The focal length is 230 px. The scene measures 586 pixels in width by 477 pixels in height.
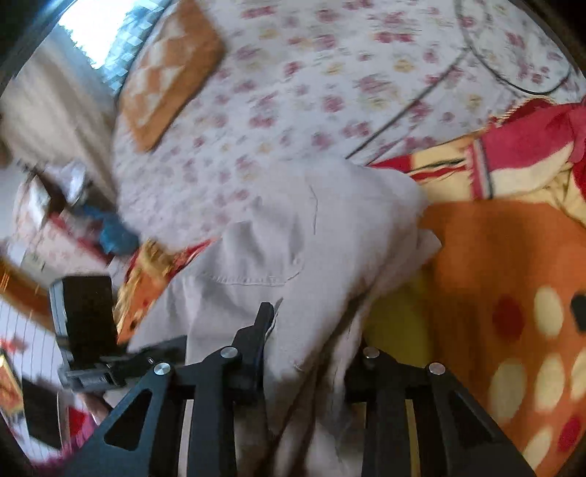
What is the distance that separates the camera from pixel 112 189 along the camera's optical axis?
0.774 meters

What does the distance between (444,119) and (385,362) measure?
0.292m

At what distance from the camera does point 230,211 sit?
45.7 cm

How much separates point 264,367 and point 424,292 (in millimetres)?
139

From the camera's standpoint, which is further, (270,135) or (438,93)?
(270,135)

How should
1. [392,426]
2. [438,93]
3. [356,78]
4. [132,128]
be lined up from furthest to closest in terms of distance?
[132,128] → [356,78] → [438,93] → [392,426]

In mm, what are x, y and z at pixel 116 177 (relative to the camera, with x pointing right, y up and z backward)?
(-707, 288, -630)

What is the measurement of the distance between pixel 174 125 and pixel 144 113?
115 mm

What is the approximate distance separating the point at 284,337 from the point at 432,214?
7.49 inches

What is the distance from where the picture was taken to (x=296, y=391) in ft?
0.267

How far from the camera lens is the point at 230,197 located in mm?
433

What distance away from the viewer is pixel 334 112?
266 millimetres

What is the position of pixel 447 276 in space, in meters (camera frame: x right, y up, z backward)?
(0.121, -0.020, -0.153)

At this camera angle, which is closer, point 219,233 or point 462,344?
point 462,344

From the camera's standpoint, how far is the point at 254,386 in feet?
0.229

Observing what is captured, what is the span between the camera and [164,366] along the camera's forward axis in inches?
2.79

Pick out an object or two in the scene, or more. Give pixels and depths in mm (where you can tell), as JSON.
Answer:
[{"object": "patterned orange mat", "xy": [172, 73]}, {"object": "floral sheet", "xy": [293, 92], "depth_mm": 283}, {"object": "black cable", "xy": [403, 110]}, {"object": "garment", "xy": [293, 235]}, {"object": "blanket", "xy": [494, 257]}]

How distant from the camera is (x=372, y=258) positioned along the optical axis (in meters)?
0.111
